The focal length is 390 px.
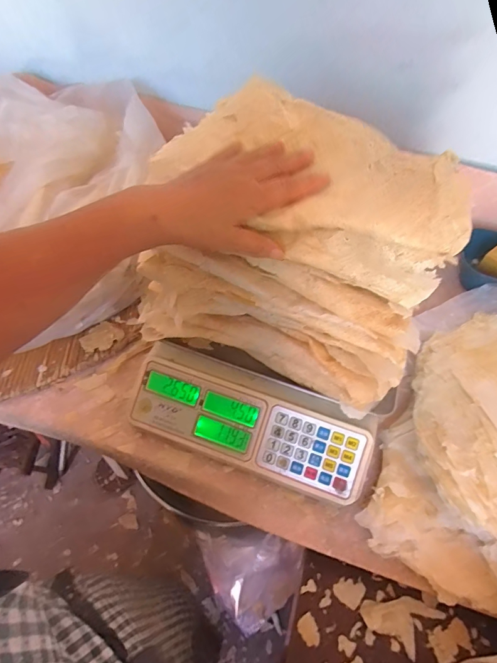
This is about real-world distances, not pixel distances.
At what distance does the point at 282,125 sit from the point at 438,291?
50.7cm

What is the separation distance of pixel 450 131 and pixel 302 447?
62.3cm

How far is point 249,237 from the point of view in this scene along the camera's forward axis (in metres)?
0.331

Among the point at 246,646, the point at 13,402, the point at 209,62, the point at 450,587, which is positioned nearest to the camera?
the point at 450,587

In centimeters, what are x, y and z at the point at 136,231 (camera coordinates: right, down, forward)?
(-8.4, -7.5, 29.0)

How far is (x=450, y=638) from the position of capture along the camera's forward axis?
445 mm

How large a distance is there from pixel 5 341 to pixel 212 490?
0.325 meters

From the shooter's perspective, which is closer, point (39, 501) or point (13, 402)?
point (13, 402)

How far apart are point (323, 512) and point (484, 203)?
0.683m

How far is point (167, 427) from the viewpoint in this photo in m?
0.504

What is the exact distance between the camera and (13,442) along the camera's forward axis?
1114 millimetres

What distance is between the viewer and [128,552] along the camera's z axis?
44.17 inches

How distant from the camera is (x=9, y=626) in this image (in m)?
0.163

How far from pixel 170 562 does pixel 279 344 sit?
3.198ft

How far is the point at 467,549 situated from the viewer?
44.9 centimetres

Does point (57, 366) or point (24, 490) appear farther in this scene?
point (24, 490)

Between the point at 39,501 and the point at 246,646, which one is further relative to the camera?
the point at 39,501

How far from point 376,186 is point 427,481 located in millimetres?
374

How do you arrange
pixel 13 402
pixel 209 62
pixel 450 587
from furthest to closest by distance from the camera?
pixel 209 62, pixel 13 402, pixel 450 587

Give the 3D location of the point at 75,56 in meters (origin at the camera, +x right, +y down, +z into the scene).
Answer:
(-0.395, -0.628, 0.881)

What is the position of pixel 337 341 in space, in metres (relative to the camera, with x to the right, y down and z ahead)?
(0.095, 0.010, 0.413)

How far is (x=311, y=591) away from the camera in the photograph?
1.537 ft

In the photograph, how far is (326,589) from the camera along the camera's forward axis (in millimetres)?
471
